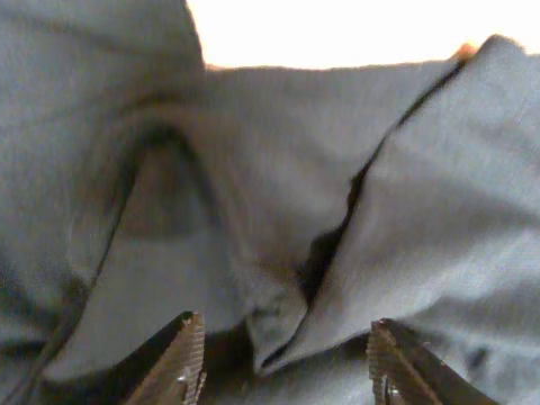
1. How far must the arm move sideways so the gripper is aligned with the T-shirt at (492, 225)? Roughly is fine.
That's 97 millimeters right.
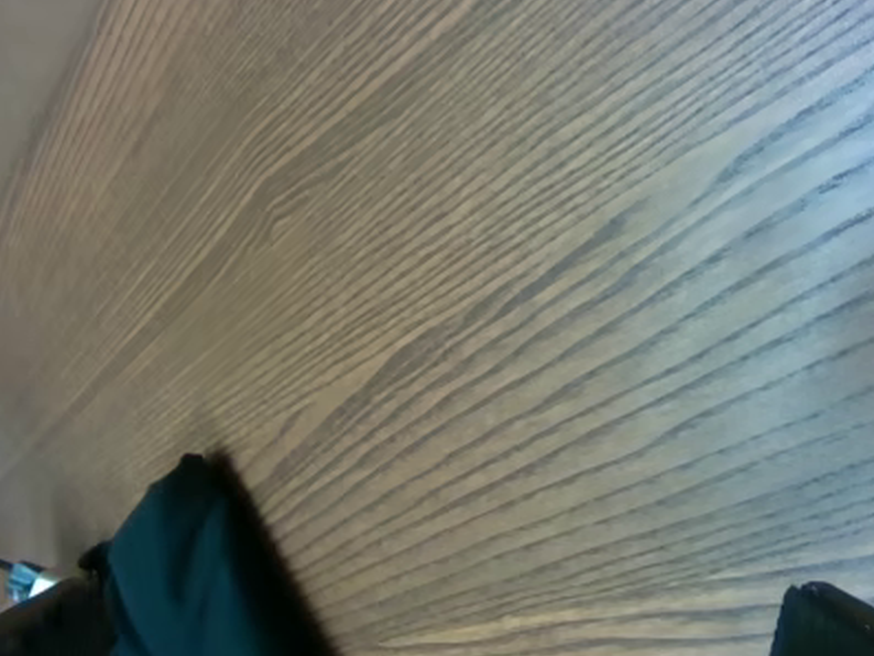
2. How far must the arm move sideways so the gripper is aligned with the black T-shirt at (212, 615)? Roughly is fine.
That's 124 millimeters left.
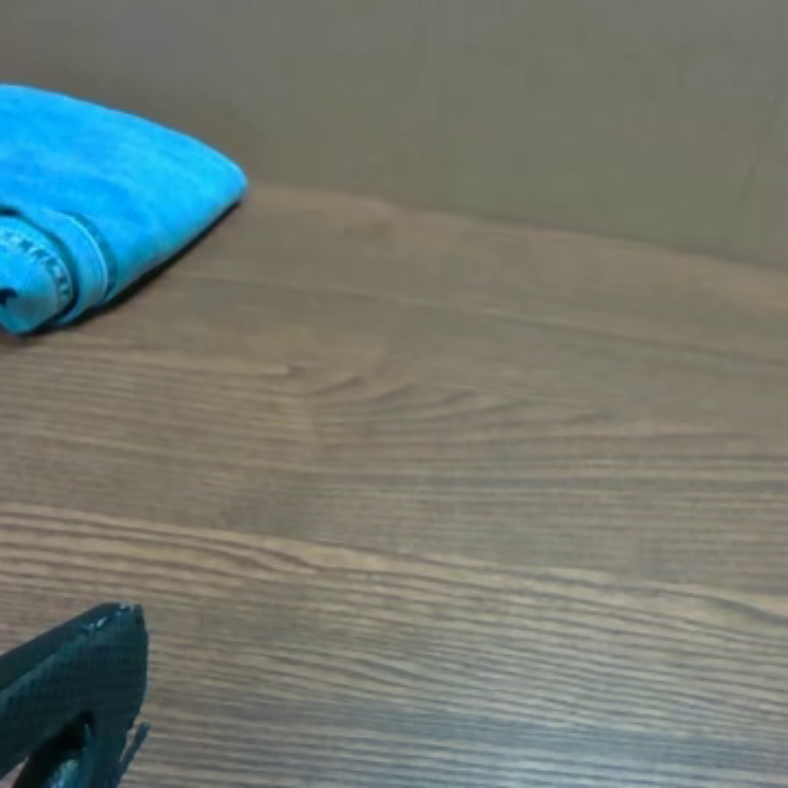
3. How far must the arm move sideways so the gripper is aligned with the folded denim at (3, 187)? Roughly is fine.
That's 270 millimeters left.
